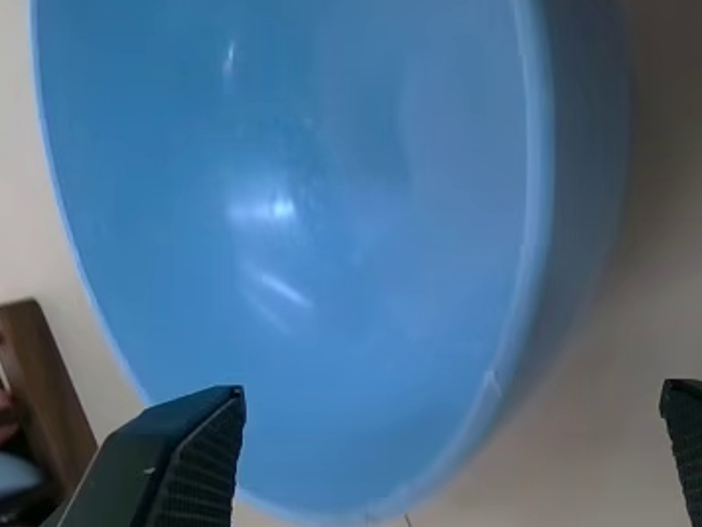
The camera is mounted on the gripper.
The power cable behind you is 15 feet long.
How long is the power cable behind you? 15 feet
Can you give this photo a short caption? Blue bowl close to gripper
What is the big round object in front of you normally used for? It's normally used for holding food or other items.
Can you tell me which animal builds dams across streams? Beavers build dams across streams using branches and mud.
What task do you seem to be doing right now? Perhaps handling a bowl
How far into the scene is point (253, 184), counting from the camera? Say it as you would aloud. eight inches
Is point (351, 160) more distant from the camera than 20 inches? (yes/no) no
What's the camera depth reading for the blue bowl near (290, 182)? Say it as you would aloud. eight inches
